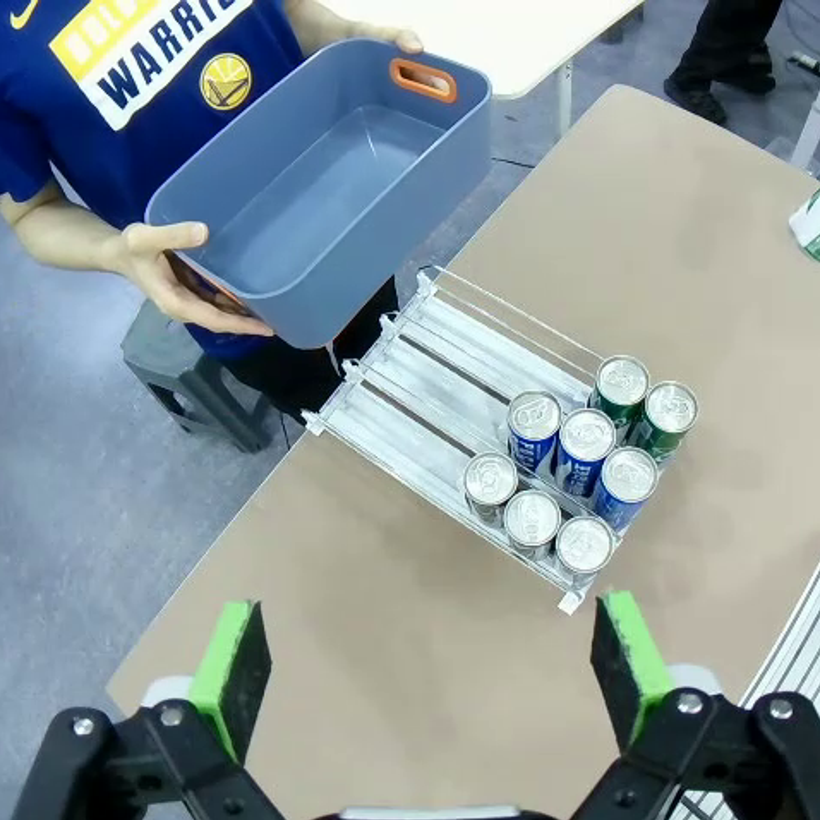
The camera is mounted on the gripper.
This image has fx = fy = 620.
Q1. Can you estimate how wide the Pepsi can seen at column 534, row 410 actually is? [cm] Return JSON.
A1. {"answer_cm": 4.4}

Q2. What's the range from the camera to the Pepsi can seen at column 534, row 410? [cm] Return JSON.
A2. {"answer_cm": 56.8}

